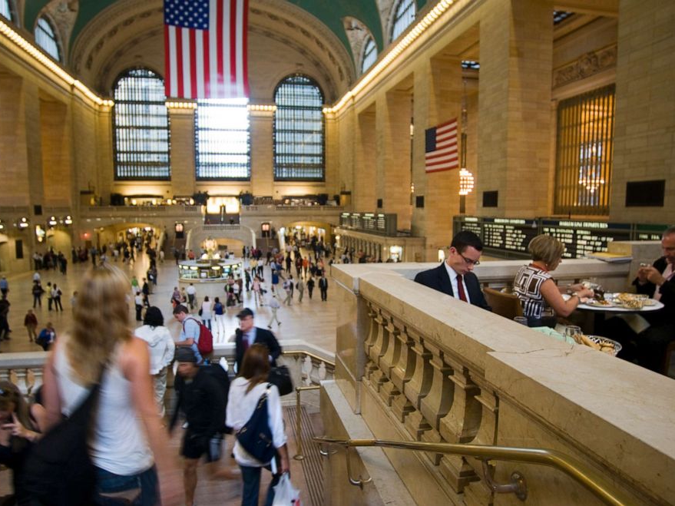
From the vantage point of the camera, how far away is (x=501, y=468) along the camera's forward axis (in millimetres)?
1585

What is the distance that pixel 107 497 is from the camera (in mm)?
1723

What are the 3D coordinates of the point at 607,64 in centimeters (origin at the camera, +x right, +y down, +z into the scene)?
(1043, -728, 1779)

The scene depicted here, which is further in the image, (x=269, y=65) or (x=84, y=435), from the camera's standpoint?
(x=269, y=65)

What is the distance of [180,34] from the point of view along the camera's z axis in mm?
8546

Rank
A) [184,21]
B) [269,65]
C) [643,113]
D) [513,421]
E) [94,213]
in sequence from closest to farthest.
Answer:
1. [513,421]
2. [184,21]
3. [643,113]
4. [94,213]
5. [269,65]

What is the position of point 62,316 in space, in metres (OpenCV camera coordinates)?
(-8.58, 1.99, 14.15)

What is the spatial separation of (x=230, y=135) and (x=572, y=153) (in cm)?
2985

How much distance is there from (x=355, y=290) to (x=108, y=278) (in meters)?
1.69

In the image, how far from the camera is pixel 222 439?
3.37m

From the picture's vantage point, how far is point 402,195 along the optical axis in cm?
2689

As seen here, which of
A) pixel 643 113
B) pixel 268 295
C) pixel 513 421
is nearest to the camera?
pixel 513 421

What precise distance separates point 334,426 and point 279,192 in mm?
39940

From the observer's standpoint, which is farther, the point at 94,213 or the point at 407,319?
the point at 94,213

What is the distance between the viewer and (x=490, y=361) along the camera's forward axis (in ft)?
5.09

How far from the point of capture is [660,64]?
9.73 metres

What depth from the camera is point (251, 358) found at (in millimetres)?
2922

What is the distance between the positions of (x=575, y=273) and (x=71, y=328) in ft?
14.7

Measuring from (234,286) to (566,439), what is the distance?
15733mm

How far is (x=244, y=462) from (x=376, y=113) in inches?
1089

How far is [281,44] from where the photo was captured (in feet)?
129

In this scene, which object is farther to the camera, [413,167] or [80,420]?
[413,167]

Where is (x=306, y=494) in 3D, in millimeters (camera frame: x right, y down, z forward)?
(-247, 1895, 3574)
